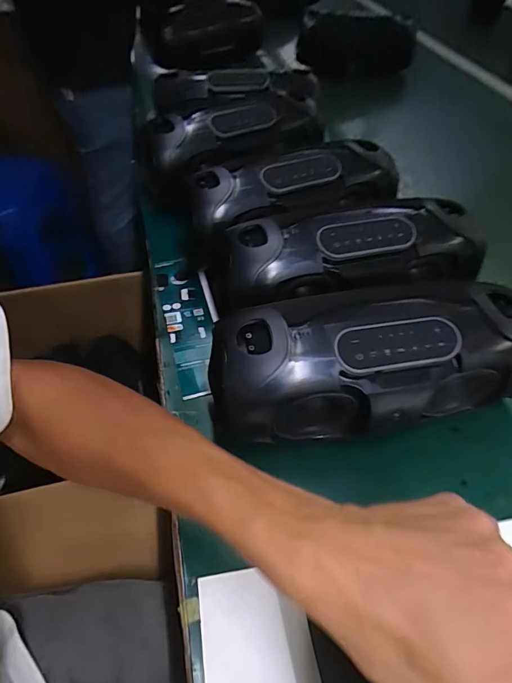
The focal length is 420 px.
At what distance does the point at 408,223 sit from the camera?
0.435m

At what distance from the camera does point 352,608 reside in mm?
198

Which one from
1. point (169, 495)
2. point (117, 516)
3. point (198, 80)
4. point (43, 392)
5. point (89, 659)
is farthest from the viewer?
point (198, 80)

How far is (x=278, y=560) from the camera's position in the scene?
0.706 ft

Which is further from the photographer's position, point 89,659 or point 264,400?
point 89,659

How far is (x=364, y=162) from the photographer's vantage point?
566mm

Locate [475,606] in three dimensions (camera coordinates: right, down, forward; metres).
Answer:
(0.098, 0.119, 0.187)

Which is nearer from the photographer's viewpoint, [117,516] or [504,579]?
[504,579]

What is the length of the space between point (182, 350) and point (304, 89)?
521 mm

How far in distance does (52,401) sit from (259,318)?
16.7cm

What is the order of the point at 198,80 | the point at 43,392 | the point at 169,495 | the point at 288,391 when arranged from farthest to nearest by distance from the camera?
the point at 198,80 > the point at 288,391 > the point at 43,392 > the point at 169,495

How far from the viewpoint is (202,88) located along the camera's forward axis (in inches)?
27.63

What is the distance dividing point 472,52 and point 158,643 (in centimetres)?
159.1

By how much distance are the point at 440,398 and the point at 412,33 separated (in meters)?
1.041

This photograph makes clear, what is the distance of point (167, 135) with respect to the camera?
0.592 meters

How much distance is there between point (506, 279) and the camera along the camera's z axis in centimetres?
157.0

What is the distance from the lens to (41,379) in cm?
30.3

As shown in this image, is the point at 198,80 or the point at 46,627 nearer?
the point at 46,627

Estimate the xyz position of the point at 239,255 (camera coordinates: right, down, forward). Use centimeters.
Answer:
(-1.7, -8.9, 43.4)

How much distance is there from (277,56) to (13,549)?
1348mm

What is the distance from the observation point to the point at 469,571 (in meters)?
0.196

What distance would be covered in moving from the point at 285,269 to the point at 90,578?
1.515ft

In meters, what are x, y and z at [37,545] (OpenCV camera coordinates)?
(-0.264, 0.246, 0.505)
